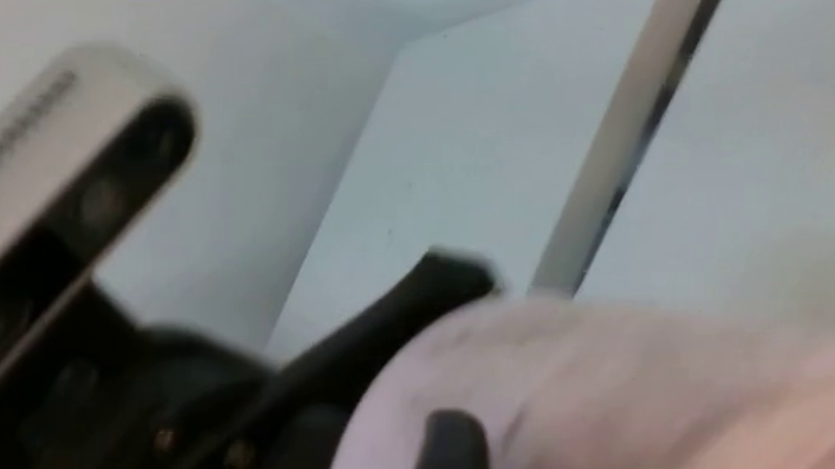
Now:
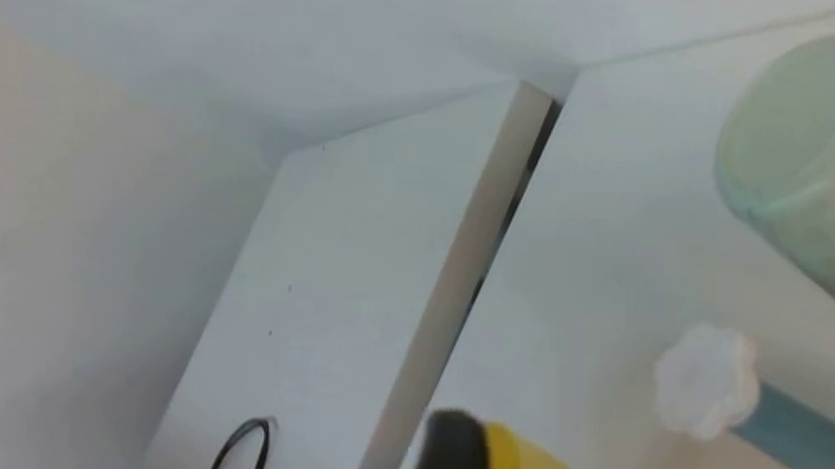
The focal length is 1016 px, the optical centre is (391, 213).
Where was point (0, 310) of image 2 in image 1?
hidden
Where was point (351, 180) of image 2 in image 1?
[479, 68]
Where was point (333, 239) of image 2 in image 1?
[461, 131]
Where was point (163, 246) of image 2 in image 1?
[281, 141]
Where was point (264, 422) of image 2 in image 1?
hidden
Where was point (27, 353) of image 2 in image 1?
[151, 249]
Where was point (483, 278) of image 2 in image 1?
[632, 169]
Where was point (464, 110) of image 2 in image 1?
out of view
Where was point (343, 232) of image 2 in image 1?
[472, 123]
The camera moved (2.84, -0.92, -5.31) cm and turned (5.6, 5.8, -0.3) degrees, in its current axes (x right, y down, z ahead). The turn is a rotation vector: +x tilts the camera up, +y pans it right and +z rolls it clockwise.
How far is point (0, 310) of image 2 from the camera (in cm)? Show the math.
In image 1: hidden, so can't triangulate
Depth ~ 132.3 cm
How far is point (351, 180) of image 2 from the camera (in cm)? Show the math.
In image 1: (479, 68)
Lens distortion: small
With the camera's turn undone = (479, 68) rotated by (-5.6, -5.8, 0.3) degrees = (376, 169)
Disparity in x = 376 - 351 = 25 px
Pixels from centre = 376 - 391 = -15 px
Depth = (focal length * move right - pixels from centre * move ahead) / disparity = (1016 * 2.84 - (-15) * (-5.31)) / 25 = (2885.44 - 79.65) / 25 = 2805.79 / 25 = 112.2 cm
